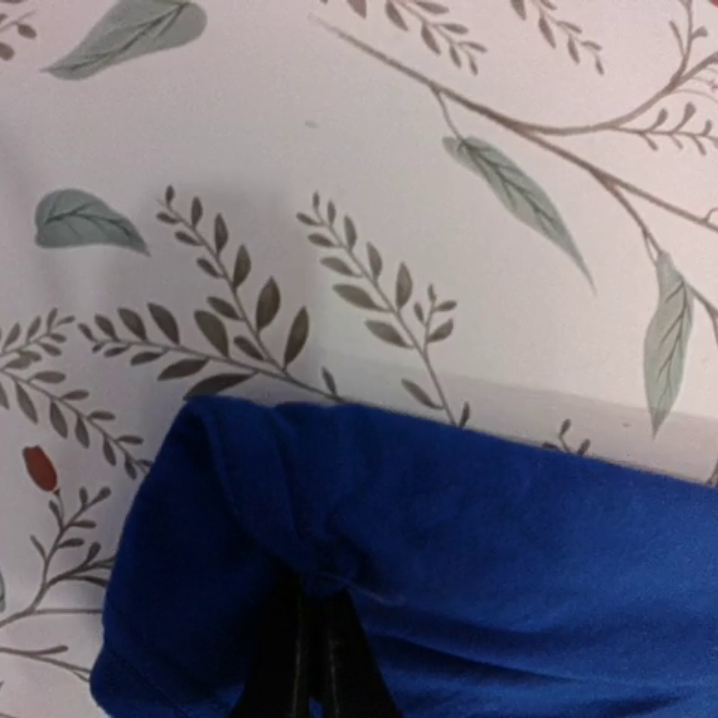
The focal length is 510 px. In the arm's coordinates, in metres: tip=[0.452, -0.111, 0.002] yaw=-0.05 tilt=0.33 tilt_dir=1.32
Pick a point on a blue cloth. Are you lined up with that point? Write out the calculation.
Blue cloth: at (531, 582)
Where the gripper would land: (314, 610)
Offset right in the picture ~ 0.048 m
Offset up in the picture ~ 0.000 m
Picture right, in the arm's axes = (cos(yaw), sin(yaw)) = (cos(-0.05), sin(-0.05)) = (0.999, -0.050)
Picture up, in the arm's axes = (-sin(yaw), cos(yaw)) = (0.050, 0.999)
Move = offset right * picture right + offset up * picture up = 0.048 * (0.999, -0.050) + 0.000 * (0.050, 0.999) = (0.048, -0.002) m
Target = tip + move = (0.452, -0.111) + (0.048, -0.002) = (0.500, -0.113) m
Length of the move = sqrt(0.048**2 + (-0.002)**2) = 0.048 m
Lined up (within 0.02 m)? 0.048 >= 0.02, so no
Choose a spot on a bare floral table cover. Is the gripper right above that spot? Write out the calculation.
Bare floral table cover: at (494, 216)
Where the gripper would land: (314, 610)
Offset right in the picture ~ 0.035 m
Offset up in the picture ~ 0.077 m
Picture right, in the arm's axes = (cos(yaw), sin(yaw)) = (cos(-0.05), sin(-0.05)) = (0.999, -0.050)
Picture up, in the arm's axes = (-sin(yaw), cos(yaw)) = (0.050, 0.999)
Move = offset right * picture right + offset up * picture up = 0.035 * (0.999, -0.050) + 0.077 * (0.050, 0.999) = (0.039, 0.075) m
Target = tip + move = (0.452, -0.111) + (0.039, 0.075) = (0.491, -0.036) m
Length of the move = sqrt(0.039**2 + 0.075**2) = 0.085 m
Lined up (within 0.02 m)? 0.085 >= 0.02, so no
